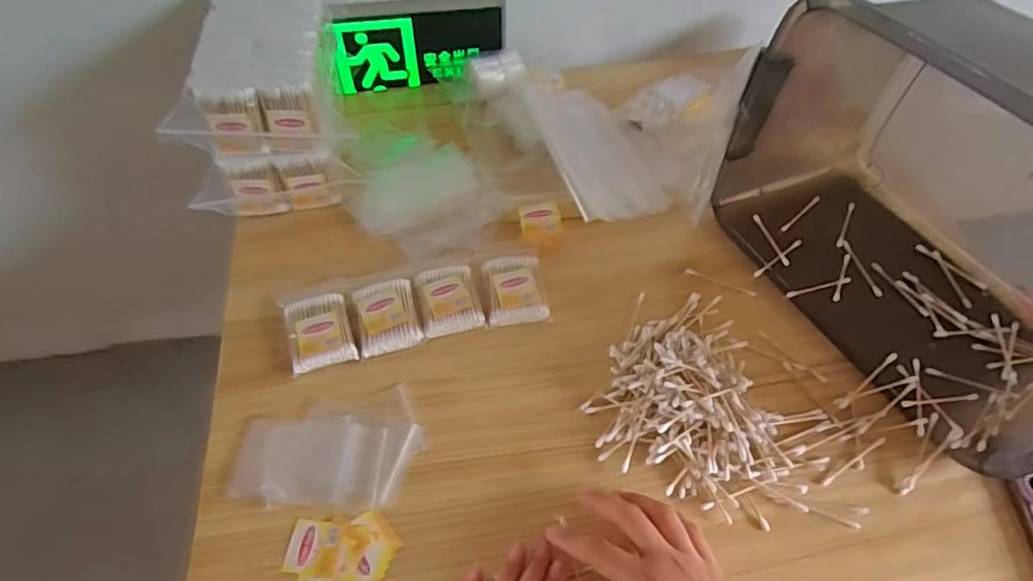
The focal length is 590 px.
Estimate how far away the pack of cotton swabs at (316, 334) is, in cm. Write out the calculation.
Edge pixels: (309, 297), (326, 366)
True span ≈ 6.8 cm
Span in pixels = √((326 - 309)² + (366 - 297)²) = 71 px
Distance = focal length × true span / span in pixels = 590 × 6.8 / 71 = 56.5 cm
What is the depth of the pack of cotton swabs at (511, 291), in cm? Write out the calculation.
Edge pixels: (511, 256), (520, 324)
True span ≈ 6.7 cm
Span in pixels = √((520 - 511)² + (324 - 256)²) = 69 px
Distance = focal length × true span / span in pixels = 590 × 6.7 / 69 = 57.3 cm
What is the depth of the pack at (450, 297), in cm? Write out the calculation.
Edge pixels: (441, 267), (456, 333)
True span ≈ 6.6 cm
Span in pixels = √((456 - 441)² + (333 - 267)²) = 68 px
Distance = focal length × true span / span in pixels = 590 × 6.6 / 68 = 57.3 cm
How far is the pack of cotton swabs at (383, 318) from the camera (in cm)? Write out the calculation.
Edge pixels: (377, 282), (394, 351)
True span ≈ 6.8 cm
Span in pixels = √((394 - 377)² + (351 - 282)²) = 71 px
Distance = focal length × true span / span in pixels = 590 × 6.8 / 71 = 56.5 cm
